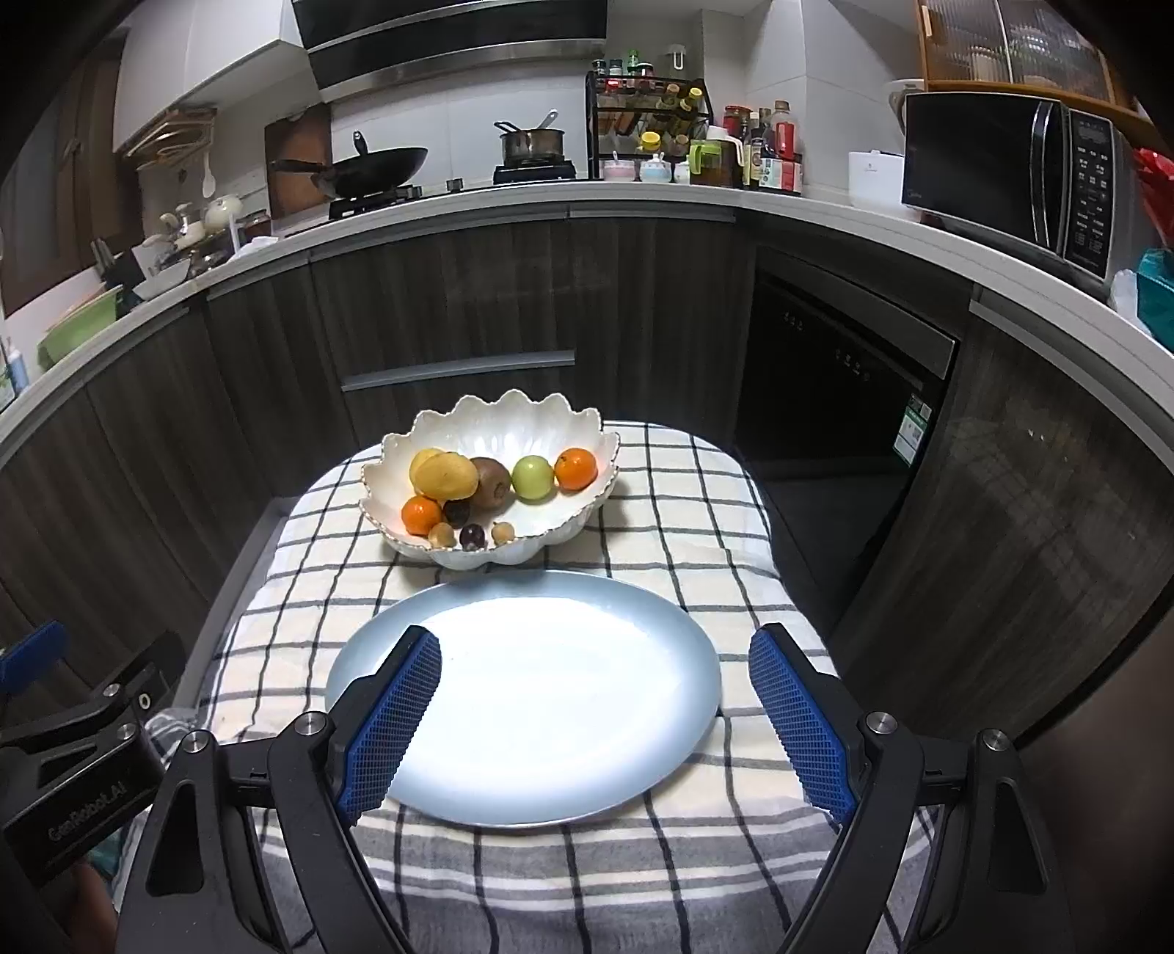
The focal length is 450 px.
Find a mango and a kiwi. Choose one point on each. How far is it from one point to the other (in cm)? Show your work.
Mango: at (444, 473), depth ≈ 44.4 cm
Kiwi: at (491, 481), depth ≈ 47.4 cm
Offset across the image ≈ 4.3 cm
Depth offset = 47.4 - 44.4 = 3.0 cm
Distance = √(offset across the image² + depth offset²) = √(4.3² + 3.0²) = 5.2 cm
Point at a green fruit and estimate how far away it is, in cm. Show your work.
Location: (531, 477)
Opposite edges: (533, 455), (533, 503)
Size in the image = 503 - 455 = 48 px
Actual size ≈ 5.3 cm
Distance = focal length · actual size / size in the image = 450 · 5.3 / 48 = 49.7 cm
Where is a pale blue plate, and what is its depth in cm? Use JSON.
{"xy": [528, 697], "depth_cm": 33.2}
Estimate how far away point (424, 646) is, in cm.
10.3
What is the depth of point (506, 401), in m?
0.585
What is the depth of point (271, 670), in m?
0.335
